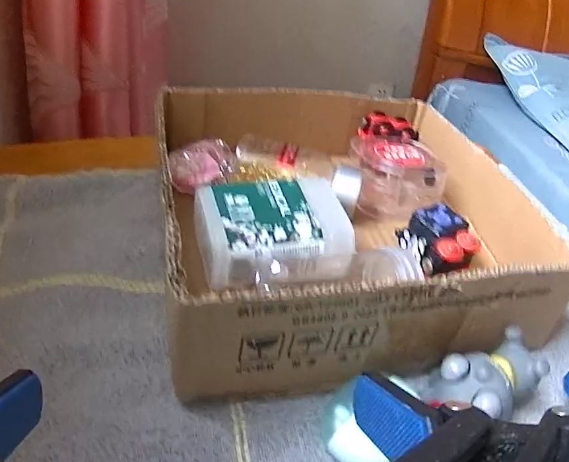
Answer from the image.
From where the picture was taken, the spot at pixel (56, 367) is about twenty-four centimetres away.
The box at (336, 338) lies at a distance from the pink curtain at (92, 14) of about forty-five centimetres.
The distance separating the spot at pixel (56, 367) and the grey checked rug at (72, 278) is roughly seven centimetres.
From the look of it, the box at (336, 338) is twenty-three centimetres from the camera.
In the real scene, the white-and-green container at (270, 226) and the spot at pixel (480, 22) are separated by one hundred fifteen centimetres, point to point.
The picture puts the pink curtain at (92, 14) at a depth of forty-eight centimetres.
